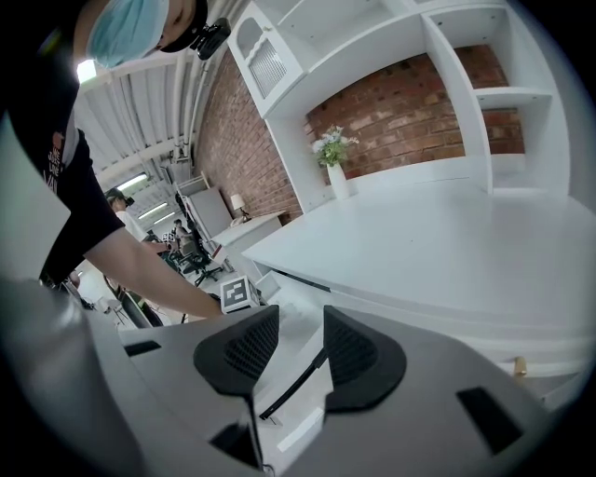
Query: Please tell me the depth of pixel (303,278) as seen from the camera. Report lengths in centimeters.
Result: Around 26 cm.
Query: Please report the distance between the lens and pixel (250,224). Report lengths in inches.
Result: That's 57 in.
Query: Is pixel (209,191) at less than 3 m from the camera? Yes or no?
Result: Yes
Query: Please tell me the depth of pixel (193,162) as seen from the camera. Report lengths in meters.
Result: The depth is 2.84 m.
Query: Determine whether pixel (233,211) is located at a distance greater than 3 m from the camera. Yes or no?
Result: No
